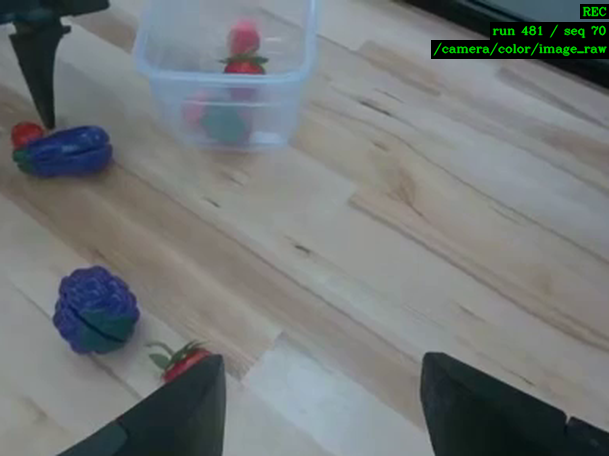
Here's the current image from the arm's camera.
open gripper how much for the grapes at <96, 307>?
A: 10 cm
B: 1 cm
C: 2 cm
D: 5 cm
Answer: D
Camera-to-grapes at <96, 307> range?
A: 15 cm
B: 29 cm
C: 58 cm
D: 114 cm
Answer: B
